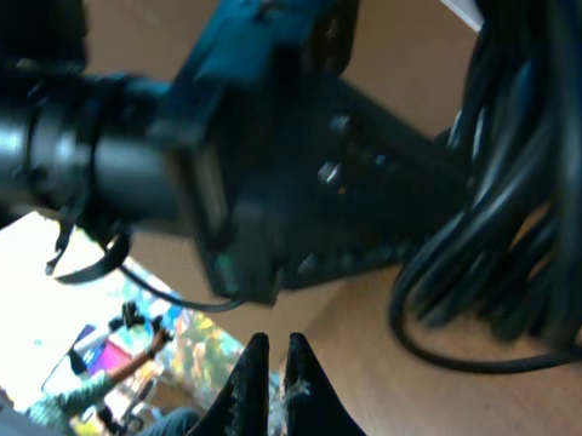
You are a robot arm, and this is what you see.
depth check: the surface at 39,288 vs the surface at 332,336, which is farther
1) the surface at 332,336
2) the surface at 39,288
2

depth check: the surface at 153,56 vs the surface at 401,42, which is farther
1) the surface at 401,42
2) the surface at 153,56
1

depth check: the surface at 0,333 vs the surface at 291,175, which is farther
1) the surface at 0,333
2) the surface at 291,175
1

Please report the distance between the lens and the surface at 354,321.
1) 34.6 cm
2) 68.5 cm
2

Not the pixel distance, the real one: how far is the surface at 153,56 from the surface at 401,42?
1) 49.6 cm
2) 12.5 cm
3) 24.9 cm
1

